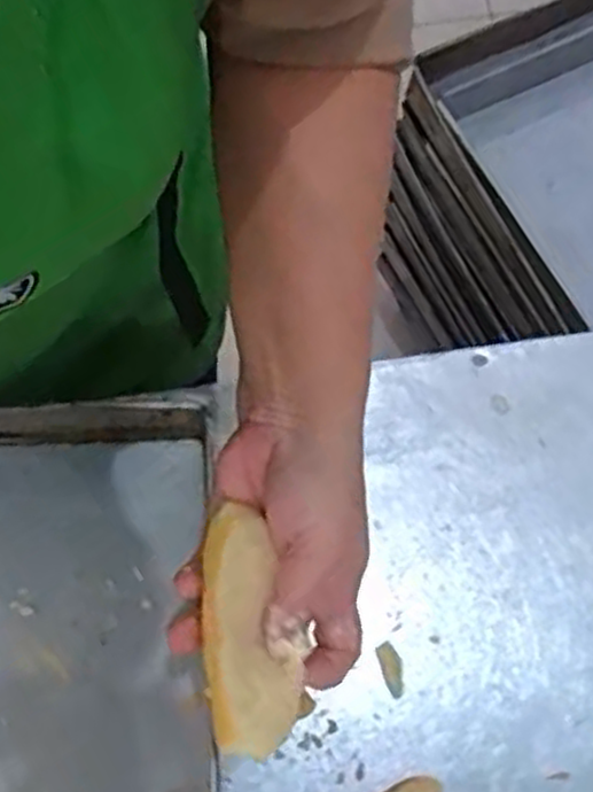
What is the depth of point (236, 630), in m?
0.35
